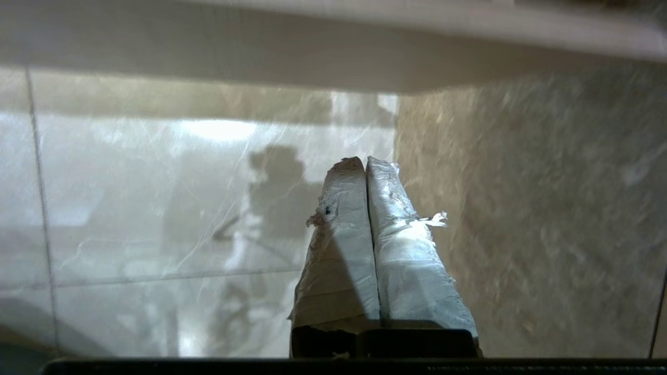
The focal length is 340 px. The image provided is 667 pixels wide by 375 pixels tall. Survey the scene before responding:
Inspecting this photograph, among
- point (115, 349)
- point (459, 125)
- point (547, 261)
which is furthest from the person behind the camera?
point (115, 349)

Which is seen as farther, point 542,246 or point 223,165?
point 223,165

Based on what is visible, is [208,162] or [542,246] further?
[208,162]

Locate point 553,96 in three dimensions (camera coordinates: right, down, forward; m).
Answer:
(0.199, -0.085, 0.301)

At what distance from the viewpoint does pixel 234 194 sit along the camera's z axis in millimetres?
558

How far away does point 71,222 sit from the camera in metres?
0.507

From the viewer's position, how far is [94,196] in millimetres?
509

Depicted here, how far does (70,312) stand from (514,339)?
25.19 inches

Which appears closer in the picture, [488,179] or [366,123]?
[488,179]

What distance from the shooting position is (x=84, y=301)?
531 mm

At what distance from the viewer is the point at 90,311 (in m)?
0.538

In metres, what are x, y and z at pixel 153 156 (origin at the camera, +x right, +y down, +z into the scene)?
(-0.280, -0.052, 0.521)

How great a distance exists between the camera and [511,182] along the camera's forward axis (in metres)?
0.352

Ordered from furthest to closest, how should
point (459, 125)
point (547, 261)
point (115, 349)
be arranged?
point (115, 349)
point (459, 125)
point (547, 261)

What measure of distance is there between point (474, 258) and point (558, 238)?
12.4 cm

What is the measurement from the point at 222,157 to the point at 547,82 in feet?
1.474

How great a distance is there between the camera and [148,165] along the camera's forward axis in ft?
1.709

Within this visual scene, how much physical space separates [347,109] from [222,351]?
49.2cm

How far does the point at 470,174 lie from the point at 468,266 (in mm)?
117

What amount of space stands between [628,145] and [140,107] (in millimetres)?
580

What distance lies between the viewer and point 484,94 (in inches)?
15.20

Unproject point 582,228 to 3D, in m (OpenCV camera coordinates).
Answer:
(0.209, 0.032, 0.278)

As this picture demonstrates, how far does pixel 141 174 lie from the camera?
1.708 feet
